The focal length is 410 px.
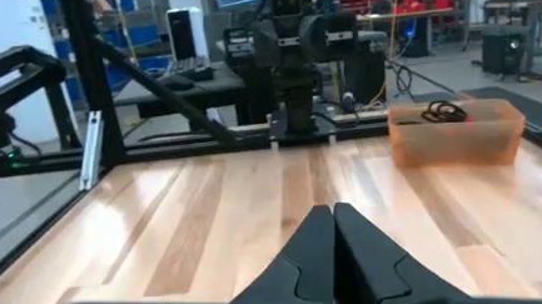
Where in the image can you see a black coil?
(442, 114)

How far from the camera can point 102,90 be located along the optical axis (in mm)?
742

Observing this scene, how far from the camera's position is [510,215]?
1.472 ft

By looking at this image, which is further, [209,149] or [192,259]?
[209,149]

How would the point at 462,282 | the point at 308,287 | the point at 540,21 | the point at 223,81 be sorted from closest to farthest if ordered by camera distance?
the point at 308,287, the point at 462,282, the point at 223,81, the point at 540,21

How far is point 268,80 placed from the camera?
1.20 m

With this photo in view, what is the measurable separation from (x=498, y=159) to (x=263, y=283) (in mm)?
606

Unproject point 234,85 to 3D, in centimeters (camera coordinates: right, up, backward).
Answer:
(-10.6, 19.7, -121.7)

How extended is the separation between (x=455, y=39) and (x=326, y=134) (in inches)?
169.56

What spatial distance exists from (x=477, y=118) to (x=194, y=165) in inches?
19.22

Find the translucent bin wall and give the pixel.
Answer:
(457, 140)

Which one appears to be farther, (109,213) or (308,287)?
(109,213)

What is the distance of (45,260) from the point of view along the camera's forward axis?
49.1 cm

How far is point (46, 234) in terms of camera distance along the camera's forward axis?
55.9 cm

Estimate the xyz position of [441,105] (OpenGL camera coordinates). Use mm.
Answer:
(285, 78, -669)

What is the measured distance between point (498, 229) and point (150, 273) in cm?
37.6

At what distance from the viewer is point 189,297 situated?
1.290 ft

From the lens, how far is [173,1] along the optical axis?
4.15 metres

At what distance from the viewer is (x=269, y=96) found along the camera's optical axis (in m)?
1.21
